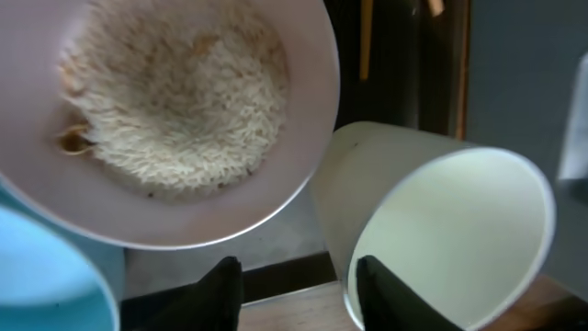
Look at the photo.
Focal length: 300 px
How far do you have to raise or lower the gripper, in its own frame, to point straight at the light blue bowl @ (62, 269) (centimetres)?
down 4.8
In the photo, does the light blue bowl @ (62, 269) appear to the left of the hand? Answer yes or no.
yes
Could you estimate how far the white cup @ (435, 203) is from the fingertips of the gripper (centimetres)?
8.1
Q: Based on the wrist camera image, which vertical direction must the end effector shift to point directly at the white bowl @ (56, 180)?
up
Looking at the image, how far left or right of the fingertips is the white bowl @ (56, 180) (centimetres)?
left 8.7
